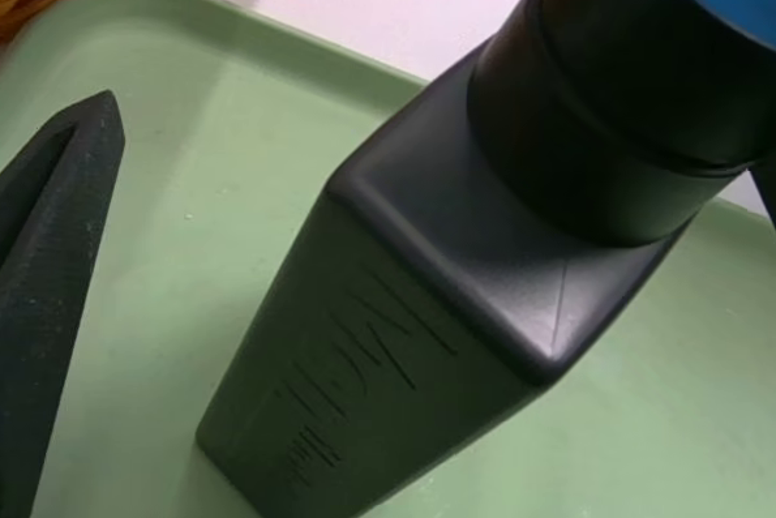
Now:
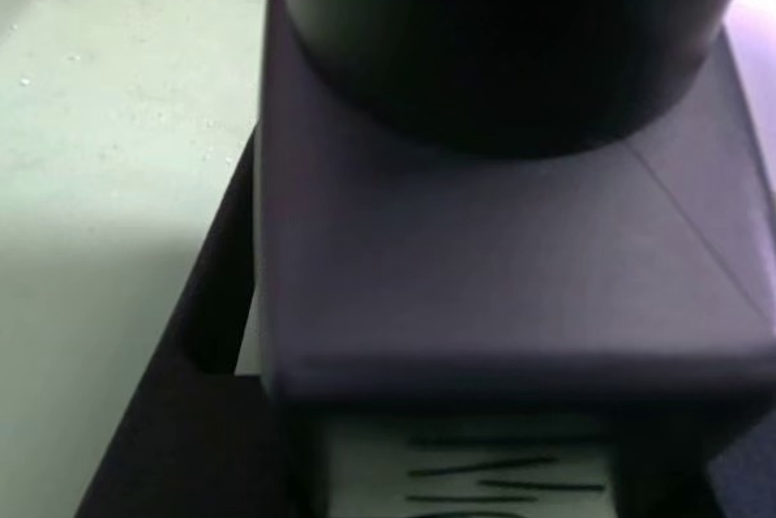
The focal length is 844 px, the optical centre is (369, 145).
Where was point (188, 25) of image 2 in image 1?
[304, 151]
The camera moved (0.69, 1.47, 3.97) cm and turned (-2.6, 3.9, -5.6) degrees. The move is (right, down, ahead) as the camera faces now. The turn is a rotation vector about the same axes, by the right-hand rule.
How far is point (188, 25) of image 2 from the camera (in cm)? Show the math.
Match in image 1: (304, 151)
Lens distortion: small
Corrected for the turn = (304, 151) rotated by (2.6, -3.9, 5.6) degrees = (247, 103)
Parallax in y = 103 - 25 = 78 px
Pixels from centre = 103 - 145 = -42 px
Depth = (focal length * move down - pixels from centre * move ahead) / parallax = (844 * 1.47 - (-42) * 3.97) / 78 = (1240.68 - (-166.74)) / 78 = 1407.42 / 78 = 18.0 cm
